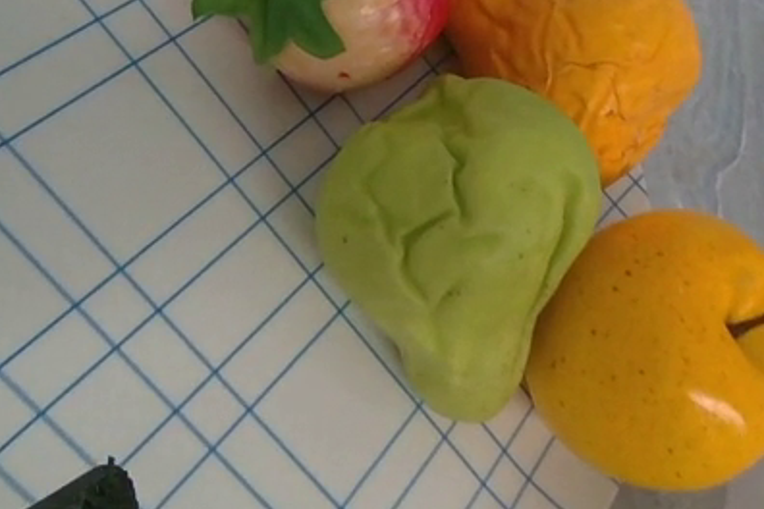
From the camera's view, does putting your hand on the left side of the yellow apple at (668,349) and pushing move the yellow apple at (668,349) toward the green pear at (452,230)?
Answer: No
To hold on to the yellow apple at (668,349) for as long as possible while panning, which way should the camera go, left or right?
Answer: Right
If the image is revealed gradually from the bottom up, which of the yellow apple at (668,349) or the green pear at (452,230) appears first?
Answer: The yellow apple
If pixel rows were numbered from the bottom of the photo upward, which of the green pear at (452,230) or the yellow apple at (668,349) would sit on a higher-numbered row?
Answer: The green pear
